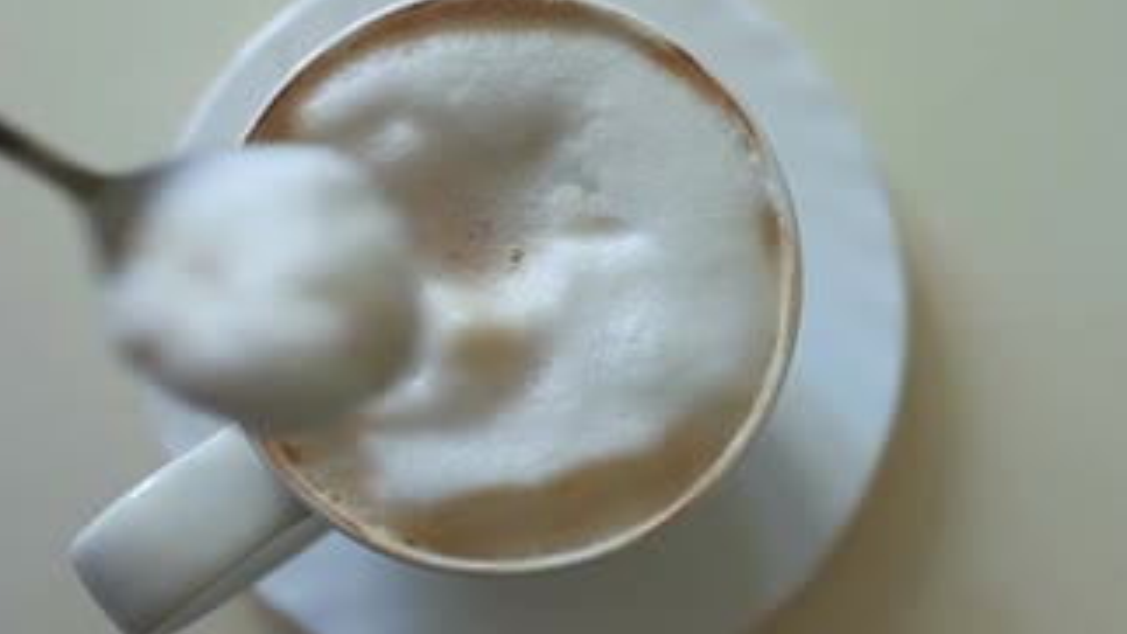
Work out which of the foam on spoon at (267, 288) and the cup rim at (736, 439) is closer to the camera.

foam on spoon

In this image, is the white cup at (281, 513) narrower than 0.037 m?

No.

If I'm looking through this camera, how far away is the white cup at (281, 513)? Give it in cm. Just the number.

32.1

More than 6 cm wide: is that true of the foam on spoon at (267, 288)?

No.

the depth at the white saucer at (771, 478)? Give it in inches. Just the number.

14.4

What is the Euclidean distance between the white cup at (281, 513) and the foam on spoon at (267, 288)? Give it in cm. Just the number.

6.9

